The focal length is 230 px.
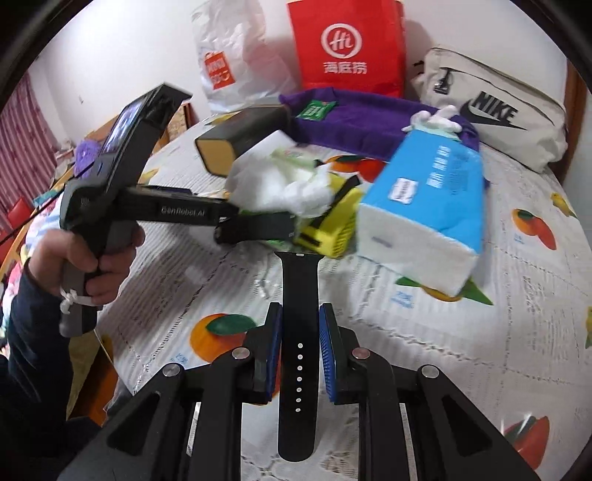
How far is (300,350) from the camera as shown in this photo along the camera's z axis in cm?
10.8

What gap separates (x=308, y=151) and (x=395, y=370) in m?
0.29

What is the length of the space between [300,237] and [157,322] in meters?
0.15

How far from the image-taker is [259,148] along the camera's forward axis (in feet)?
0.71

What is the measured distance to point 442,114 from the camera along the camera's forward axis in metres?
0.25

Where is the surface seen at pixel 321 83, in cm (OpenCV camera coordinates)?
(4.7, -38.3, 41.6)

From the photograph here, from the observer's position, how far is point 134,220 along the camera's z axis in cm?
12.4

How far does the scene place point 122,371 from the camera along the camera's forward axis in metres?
0.14

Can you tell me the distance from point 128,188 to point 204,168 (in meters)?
0.22

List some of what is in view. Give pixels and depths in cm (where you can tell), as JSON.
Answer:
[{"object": "black strap", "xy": [299, 333], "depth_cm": 11.3}, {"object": "worktop", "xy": [426, 333], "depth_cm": 13.2}, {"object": "white wall", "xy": [122, 48]}]

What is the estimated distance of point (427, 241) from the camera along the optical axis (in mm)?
127

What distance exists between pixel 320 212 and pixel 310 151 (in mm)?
181

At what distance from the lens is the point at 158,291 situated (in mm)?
185

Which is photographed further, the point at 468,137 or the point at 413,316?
the point at 468,137

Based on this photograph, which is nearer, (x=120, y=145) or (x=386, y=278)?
(x=120, y=145)

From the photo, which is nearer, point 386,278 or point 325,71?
point 386,278

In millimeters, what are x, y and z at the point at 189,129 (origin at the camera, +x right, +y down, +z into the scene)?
(-293, -321, 485)

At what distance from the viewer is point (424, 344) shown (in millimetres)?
128
